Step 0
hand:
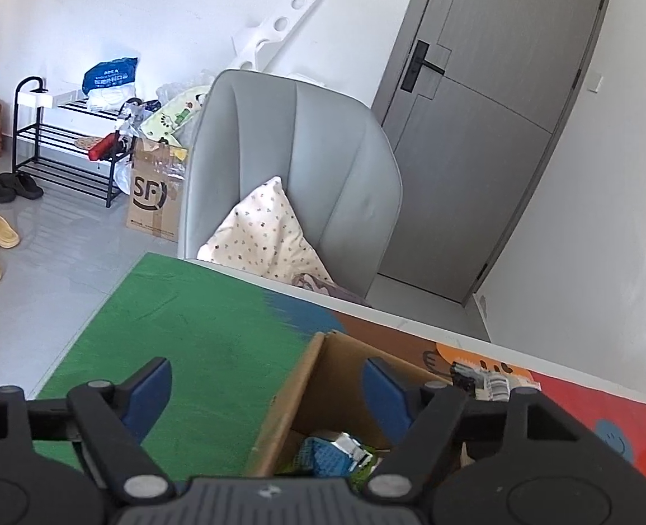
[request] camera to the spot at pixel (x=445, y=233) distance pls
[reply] Approximately 2.0 m.
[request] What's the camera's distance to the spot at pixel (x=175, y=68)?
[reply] Approximately 1.6 m.
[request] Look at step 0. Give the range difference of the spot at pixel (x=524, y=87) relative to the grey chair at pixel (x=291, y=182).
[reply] Approximately 0.8 m.
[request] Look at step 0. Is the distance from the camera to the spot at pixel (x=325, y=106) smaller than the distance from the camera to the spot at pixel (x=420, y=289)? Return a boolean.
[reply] True
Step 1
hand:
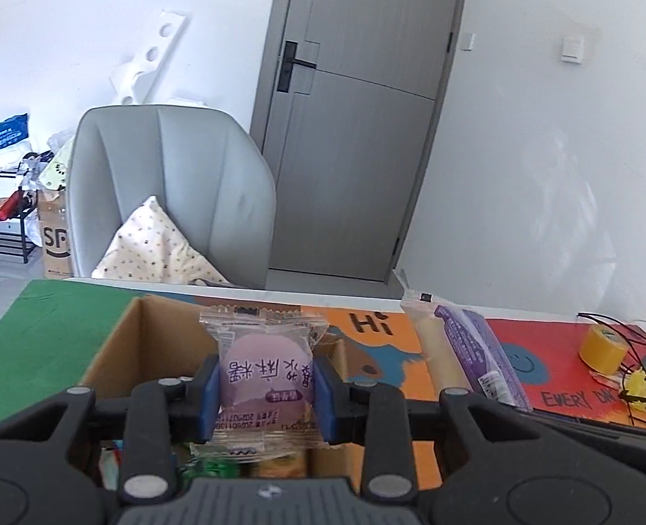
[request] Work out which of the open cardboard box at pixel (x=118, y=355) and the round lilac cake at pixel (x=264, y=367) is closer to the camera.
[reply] The round lilac cake.
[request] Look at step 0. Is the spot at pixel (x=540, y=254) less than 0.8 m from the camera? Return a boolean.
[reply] False
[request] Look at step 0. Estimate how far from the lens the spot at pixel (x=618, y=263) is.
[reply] Approximately 1.1 m.
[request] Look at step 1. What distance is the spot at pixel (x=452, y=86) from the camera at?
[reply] Approximately 1.8 m.
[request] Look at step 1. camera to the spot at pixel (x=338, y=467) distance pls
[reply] Approximately 0.2 m.
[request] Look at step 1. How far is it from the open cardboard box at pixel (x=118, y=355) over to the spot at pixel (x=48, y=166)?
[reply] Approximately 1.4 m.
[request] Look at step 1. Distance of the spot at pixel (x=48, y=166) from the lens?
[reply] Approximately 1.3 m.
